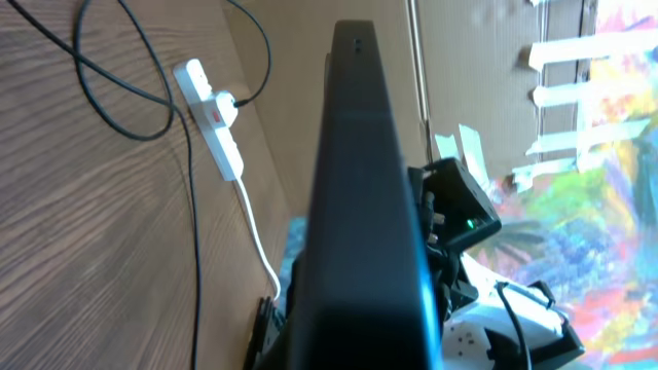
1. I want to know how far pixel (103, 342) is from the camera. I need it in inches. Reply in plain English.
10.9 inches or so.
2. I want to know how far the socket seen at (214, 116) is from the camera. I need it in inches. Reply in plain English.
20.1 inches or so.
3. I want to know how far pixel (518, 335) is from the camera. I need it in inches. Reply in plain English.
16.1 inches or so.
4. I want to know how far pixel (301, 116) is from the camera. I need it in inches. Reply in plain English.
35.4 inches or so.
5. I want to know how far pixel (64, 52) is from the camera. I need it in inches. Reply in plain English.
11.9 inches or so.
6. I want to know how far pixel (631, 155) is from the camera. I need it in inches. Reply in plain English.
37.4 inches or so.
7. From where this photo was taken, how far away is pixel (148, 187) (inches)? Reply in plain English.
The depth is 14.9 inches.
